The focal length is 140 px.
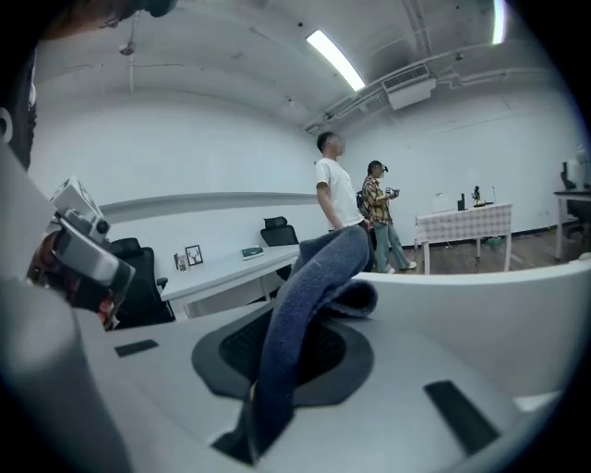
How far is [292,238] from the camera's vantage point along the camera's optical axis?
6.354 feet

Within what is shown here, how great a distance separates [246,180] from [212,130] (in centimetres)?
80.1

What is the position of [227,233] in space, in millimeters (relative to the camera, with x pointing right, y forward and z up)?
(-725, 1559, 31)

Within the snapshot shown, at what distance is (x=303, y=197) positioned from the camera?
98.30 inches

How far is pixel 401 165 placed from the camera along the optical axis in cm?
215.9

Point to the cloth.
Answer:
(309,304)

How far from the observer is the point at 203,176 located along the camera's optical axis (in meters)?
1.326

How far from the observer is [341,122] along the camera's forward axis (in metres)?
2.664

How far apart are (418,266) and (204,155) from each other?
10.353 ft

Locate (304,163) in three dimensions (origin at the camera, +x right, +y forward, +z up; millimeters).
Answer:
(282, 2488, 1395)

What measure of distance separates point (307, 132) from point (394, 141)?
187.8 centimetres

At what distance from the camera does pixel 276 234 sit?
5.870 feet

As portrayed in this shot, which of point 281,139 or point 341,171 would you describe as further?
point 281,139

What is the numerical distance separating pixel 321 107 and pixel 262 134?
141.1 cm

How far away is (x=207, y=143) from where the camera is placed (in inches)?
53.04

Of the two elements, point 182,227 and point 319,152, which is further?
point 319,152

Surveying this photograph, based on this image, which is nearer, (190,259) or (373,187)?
(190,259)

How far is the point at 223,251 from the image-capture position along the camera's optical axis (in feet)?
4.925
